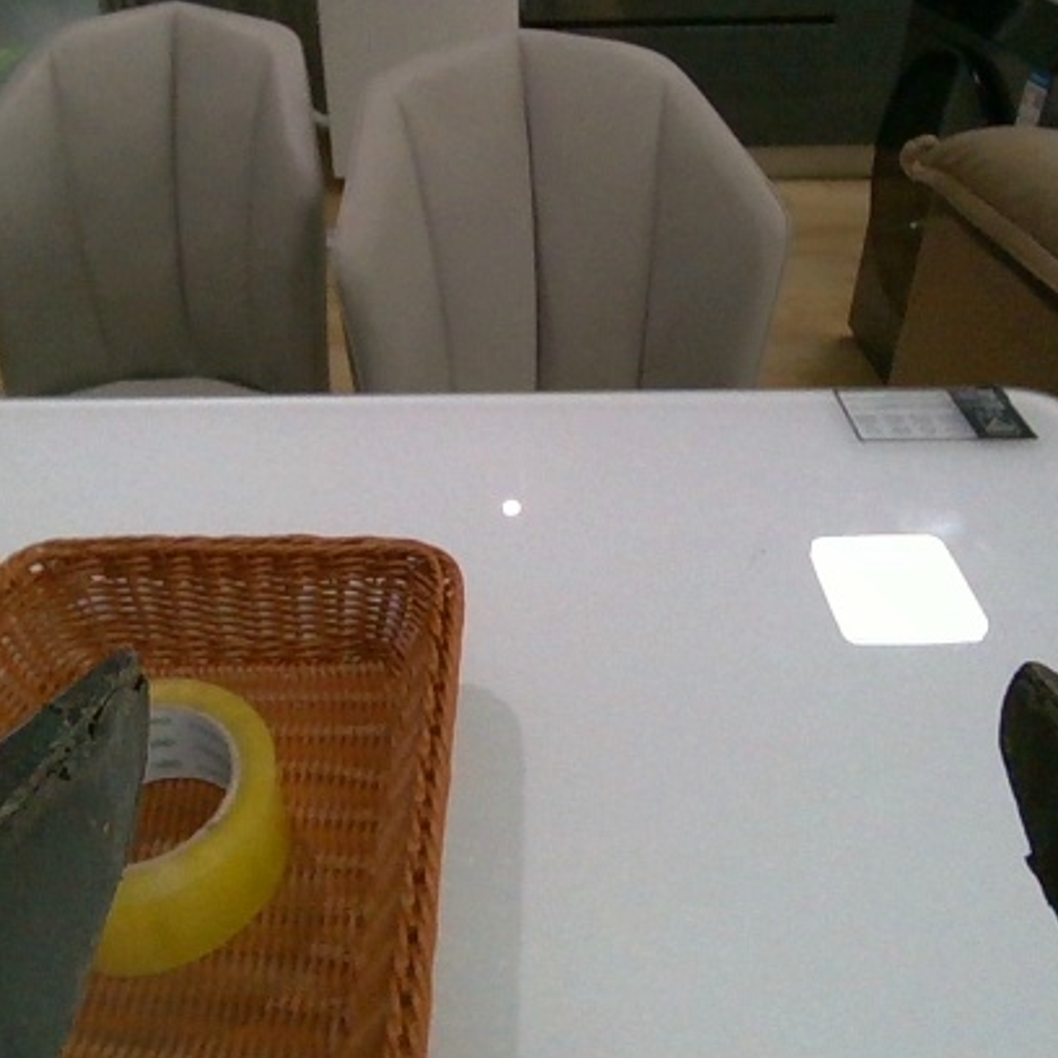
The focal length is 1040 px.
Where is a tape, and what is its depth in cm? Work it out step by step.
Location: (188, 898)
Edge pixels: (179, 964), (235, 695)
Size in pixels = sqrt((235 - 179)^2 + (964 - 695)^2) = 275 px
Physical size ≈ 10.7 cm
Depth = focal length * physical size / size in pixels = 1040 * 10.7 / 275 = 40.5 cm
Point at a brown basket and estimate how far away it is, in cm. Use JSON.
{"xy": [338, 634], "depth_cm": 52.8}
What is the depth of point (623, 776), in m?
0.499
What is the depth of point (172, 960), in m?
0.397
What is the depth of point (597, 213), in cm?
102.8
